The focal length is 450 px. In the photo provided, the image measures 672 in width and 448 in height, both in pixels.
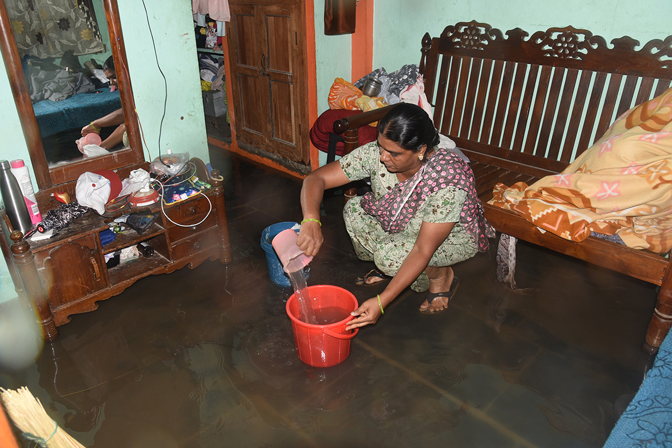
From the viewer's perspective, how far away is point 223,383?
237 centimetres

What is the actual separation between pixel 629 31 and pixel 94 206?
12.2 ft

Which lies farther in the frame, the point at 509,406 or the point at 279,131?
the point at 279,131

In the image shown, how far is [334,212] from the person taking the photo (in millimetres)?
4168

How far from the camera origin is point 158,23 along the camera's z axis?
117 inches

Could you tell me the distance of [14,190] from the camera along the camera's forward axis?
8.07ft

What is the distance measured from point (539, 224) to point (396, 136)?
1.10 meters

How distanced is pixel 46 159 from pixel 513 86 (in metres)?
3.31

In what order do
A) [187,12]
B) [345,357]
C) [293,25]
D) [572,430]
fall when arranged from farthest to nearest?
[293,25] → [187,12] → [345,357] → [572,430]

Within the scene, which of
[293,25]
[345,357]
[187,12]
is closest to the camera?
[345,357]

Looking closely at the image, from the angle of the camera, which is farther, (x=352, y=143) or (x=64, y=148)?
(x=352, y=143)

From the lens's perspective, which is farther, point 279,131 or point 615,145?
point 279,131

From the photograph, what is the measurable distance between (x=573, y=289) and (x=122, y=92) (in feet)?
10.7

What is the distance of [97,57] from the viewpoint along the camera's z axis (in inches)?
110

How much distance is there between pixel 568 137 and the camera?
11.1 ft

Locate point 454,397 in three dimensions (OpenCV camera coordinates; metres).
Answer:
(0.60, 0.87, 2.28)

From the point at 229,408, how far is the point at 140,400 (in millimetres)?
455

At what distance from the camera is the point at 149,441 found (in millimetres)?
2068

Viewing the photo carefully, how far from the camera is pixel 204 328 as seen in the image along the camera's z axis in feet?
9.06

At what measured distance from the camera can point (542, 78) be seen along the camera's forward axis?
11.2ft

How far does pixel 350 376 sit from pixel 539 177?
2195mm

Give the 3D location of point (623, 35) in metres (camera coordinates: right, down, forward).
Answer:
(2.01, -1.32, 3.17)

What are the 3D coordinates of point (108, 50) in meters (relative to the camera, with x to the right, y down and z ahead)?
(-1.41, -1.08, 2.82)
